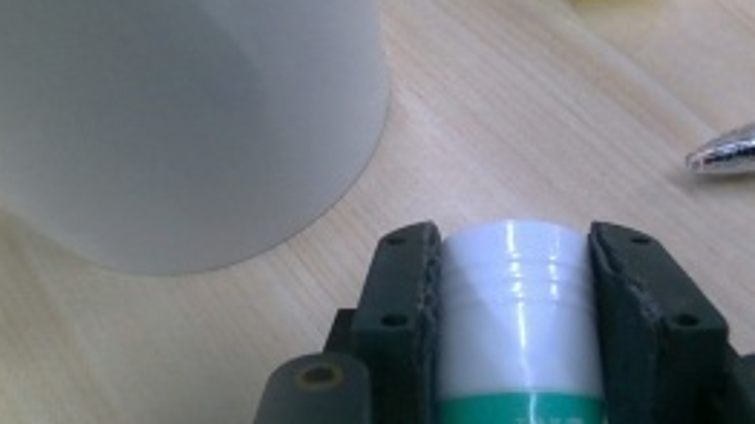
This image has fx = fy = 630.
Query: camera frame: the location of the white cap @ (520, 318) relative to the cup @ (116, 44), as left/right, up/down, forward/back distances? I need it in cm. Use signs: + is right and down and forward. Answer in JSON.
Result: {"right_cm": 4.7, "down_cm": 3.3, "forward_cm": 1.2}
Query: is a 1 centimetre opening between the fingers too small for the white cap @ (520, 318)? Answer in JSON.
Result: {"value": true}
